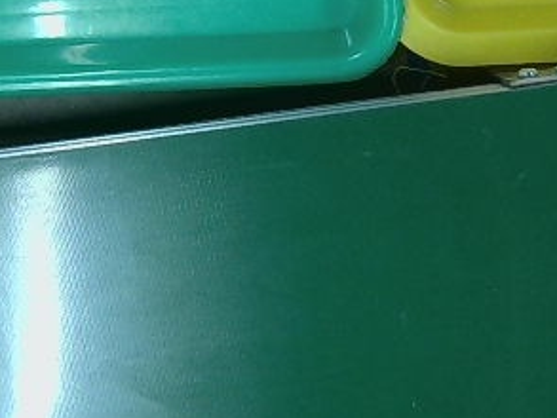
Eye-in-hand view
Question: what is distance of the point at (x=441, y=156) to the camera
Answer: I'd estimate 13.3 in.

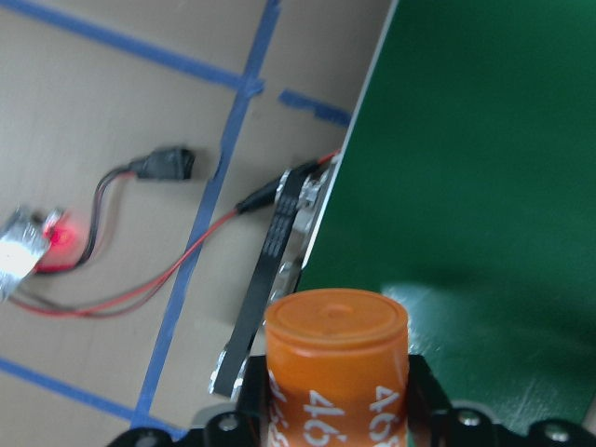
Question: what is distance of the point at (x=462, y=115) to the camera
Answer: I'd estimate 7.7 in.

